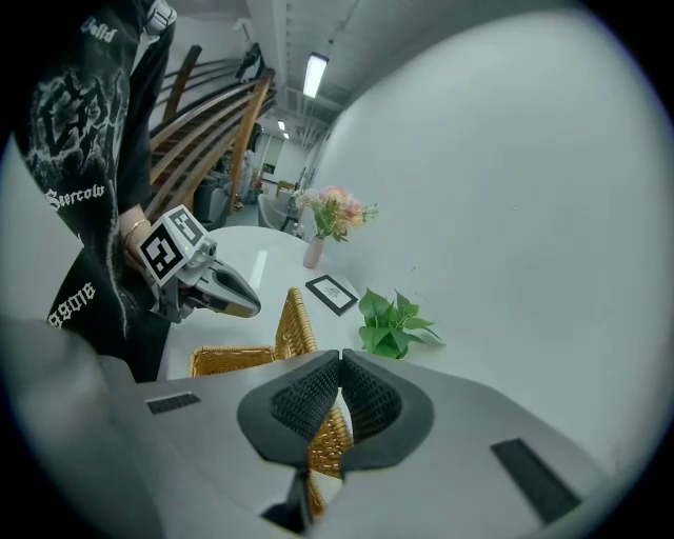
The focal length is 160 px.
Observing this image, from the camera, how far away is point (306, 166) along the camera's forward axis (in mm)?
3669

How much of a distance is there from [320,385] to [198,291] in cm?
21.7

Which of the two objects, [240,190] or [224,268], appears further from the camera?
[240,190]

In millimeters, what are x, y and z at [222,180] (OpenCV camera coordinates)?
(-1655, -1273, 1732)

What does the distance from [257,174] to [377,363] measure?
17.100 feet

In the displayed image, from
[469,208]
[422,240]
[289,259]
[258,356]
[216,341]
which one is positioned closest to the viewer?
[258,356]

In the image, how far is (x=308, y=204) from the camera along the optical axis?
51.1 cm

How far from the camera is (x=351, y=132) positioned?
3.974 ft

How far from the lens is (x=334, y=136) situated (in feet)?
6.218

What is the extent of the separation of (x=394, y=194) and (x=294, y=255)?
0.466 metres

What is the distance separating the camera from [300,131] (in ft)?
11.149

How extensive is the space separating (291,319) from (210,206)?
7.880 ft

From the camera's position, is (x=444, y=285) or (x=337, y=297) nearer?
(x=444, y=285)

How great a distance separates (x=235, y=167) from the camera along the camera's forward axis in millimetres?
2119

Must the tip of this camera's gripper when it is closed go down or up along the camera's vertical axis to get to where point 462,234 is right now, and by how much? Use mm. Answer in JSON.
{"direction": "up", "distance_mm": 138}

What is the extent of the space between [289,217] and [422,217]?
1397 millimetres

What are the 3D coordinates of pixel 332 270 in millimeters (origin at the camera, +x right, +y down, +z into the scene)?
(-41, -8, 674)

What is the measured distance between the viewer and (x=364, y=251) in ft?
2.137

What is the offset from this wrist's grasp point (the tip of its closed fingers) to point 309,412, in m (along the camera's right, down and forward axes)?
(-0.012, 0.026, -0.034)

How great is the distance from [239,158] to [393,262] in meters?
3.076

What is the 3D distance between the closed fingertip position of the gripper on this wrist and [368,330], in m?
0.190

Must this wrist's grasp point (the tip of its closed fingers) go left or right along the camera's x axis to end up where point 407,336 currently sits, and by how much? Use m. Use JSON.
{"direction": "right", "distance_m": 0.129}

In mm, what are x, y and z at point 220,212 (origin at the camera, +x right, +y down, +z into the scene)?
(-1760, -871, 1910)

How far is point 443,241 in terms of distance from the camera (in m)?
0.347

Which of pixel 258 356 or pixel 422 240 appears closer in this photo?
pixel 258 356

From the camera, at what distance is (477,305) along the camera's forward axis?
254 mm

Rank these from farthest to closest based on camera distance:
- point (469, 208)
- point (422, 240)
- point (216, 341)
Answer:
point (422, 240) > point (469, 208) > point (216, 341)
